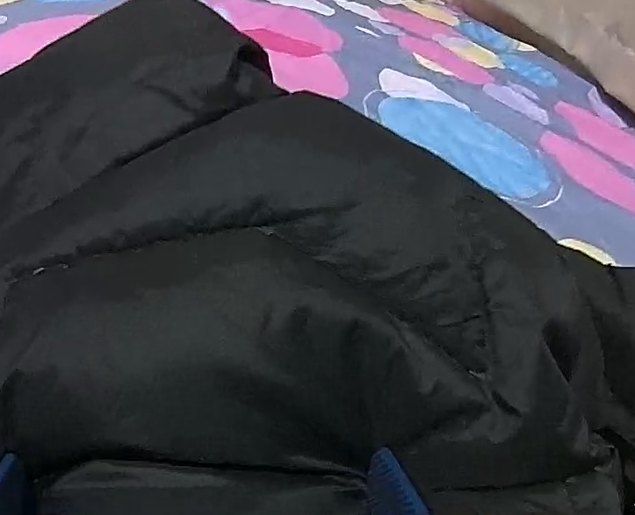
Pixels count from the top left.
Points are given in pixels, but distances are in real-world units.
Q: distance the point at 437,389 and the point at 452,223
No need to be exact. Say it as you would aloud.
A: four centimetres
Q: How far is the point at 21,5 to the point at 418,28? No need to be exact. Say it as you would aloud.
A: fifty centimetres
Q: Of the point at 21,5 and the point at 437,389, which is a longer way from the camera?
A: the point at 21,5
